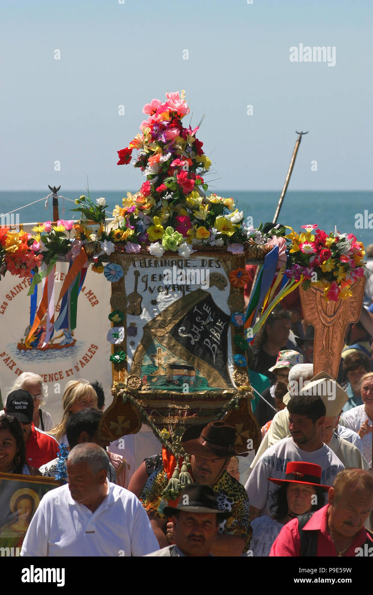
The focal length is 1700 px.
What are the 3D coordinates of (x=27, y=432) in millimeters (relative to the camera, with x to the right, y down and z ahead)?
(-1150, 981, 12273)

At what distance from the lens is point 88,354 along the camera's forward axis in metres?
16.8

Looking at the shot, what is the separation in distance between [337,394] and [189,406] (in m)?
1.39

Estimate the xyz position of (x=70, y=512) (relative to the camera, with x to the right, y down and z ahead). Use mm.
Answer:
(-643, 1186, 9367)

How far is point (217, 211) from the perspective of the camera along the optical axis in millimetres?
12719

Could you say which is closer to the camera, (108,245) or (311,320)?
(108,245)

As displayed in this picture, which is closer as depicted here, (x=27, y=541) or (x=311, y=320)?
(x=27, y=541)

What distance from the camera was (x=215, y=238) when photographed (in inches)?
495

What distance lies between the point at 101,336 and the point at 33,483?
6.30 m

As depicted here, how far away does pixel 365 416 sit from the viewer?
1473 cm

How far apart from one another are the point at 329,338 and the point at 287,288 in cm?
304

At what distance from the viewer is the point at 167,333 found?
41.0ft

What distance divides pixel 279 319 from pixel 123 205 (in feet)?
16.2

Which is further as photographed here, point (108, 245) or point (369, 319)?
point (369, 319)

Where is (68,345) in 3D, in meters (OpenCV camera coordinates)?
(-1.16, 0.47, 16.64)

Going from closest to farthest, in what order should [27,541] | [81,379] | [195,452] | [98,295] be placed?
1. [27,541]
2. [195,452]
3. [81,379]
4. [98,295]

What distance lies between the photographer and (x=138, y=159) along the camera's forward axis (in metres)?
13.0

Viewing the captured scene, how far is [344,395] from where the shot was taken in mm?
12992

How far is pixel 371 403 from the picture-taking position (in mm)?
14398

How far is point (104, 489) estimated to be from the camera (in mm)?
9562

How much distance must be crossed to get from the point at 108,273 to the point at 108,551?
3.63 meters

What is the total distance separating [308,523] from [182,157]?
4205 millimetres

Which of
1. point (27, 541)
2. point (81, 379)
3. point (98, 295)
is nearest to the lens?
point (27, 541)
